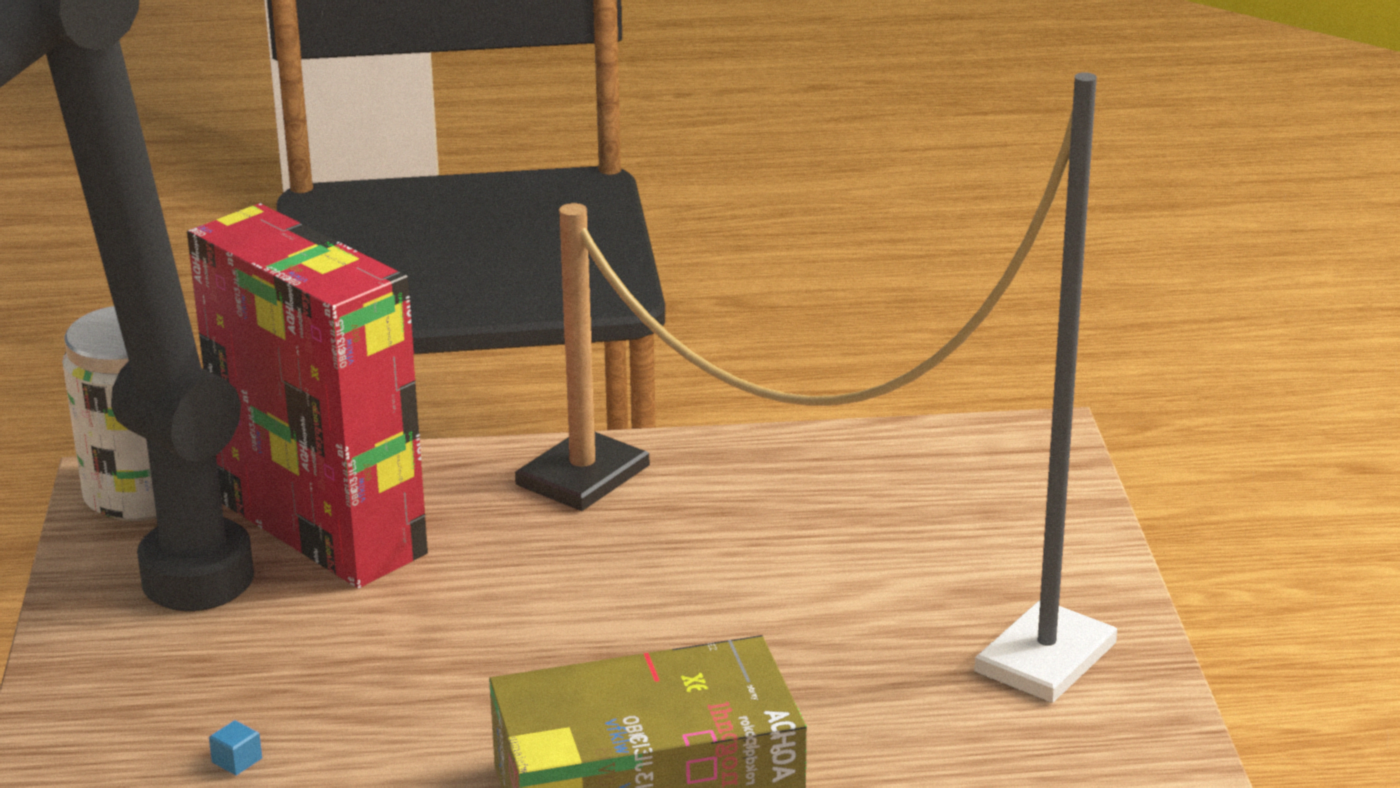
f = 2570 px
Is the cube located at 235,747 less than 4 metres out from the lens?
Yes
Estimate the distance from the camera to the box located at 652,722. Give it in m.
Around 1.53 metres
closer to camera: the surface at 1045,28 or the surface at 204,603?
The surface at 204,603
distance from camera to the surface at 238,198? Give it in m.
Around 4.21 metres
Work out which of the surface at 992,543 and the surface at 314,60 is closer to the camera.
The surface at 992,543
